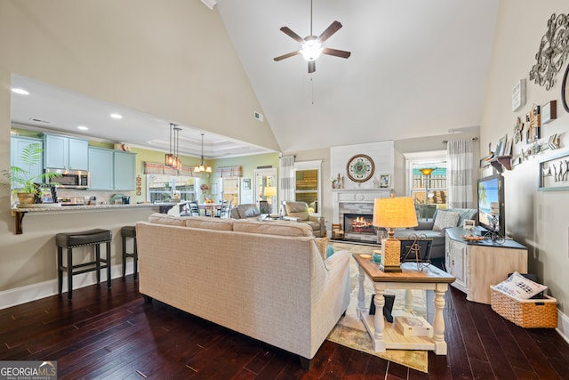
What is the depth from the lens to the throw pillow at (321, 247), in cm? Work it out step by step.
Opposite edges: (321, 237), (323, 259)
Actual span across the view ≈ 20.2 cm
Span in pixels = √((323 - 321)² + (259 - 237)²) = 22 px
Focal length ≈ 230 px
Distance = focal length · actual span / span in pixels = 230 · 20.2 / 22 = 211.2 cm
